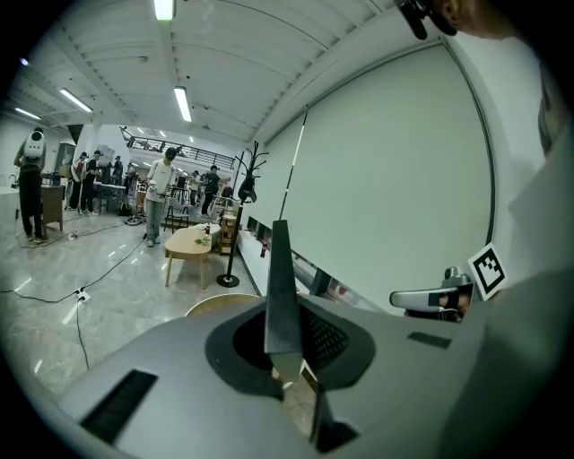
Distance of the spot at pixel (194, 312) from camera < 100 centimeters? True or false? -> true
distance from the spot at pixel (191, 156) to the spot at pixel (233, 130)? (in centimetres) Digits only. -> 316
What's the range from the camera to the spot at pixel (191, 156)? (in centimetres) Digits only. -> 469
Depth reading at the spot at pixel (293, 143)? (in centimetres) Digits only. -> 174
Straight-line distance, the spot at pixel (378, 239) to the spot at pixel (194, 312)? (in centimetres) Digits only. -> 106
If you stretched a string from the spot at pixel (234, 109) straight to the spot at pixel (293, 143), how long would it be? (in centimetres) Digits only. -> 178
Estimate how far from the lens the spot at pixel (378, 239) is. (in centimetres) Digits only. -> 68
